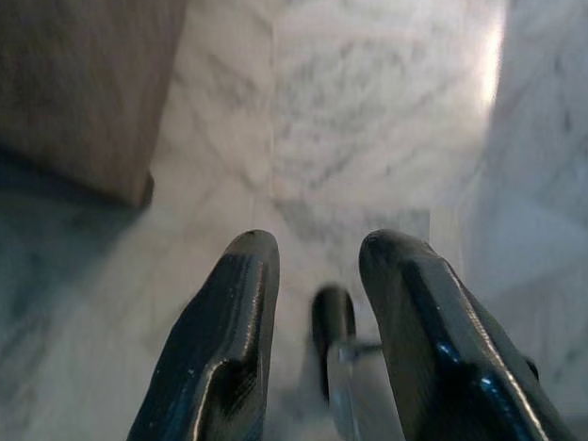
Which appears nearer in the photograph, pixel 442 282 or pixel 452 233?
pixel 442 282

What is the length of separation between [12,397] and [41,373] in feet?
0.187

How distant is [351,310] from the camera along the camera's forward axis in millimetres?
631

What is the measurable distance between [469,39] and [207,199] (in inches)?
22.24

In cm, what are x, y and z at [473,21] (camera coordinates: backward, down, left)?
(-70.9, -37.3, -33.6)

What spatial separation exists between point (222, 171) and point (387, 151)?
0.294 meters

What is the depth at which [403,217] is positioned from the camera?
2.171ft

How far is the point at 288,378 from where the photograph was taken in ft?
2.043

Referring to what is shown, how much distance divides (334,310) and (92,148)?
421 millimetres

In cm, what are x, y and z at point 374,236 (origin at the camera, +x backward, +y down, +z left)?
(-9.7, 0.4, -2.0)

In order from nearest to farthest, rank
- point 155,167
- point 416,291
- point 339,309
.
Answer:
point 416,291
point 339,309
point 155,167

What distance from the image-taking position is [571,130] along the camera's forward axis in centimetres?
67.9

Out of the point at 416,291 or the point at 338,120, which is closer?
the point at 416,291

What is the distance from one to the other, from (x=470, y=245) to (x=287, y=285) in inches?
12.64

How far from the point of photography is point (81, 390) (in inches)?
24.92

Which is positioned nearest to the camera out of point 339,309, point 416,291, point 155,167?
point 416,291

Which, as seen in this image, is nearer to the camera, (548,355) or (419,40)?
(548,355)

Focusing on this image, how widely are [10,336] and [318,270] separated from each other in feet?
1.760

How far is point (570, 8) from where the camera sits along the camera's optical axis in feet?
2.384

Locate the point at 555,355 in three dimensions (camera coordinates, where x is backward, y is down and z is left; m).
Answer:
(-0.631, 0.226, -0.436)

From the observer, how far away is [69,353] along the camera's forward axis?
0.643 metres

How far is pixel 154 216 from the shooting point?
672mm

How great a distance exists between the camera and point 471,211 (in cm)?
66.1
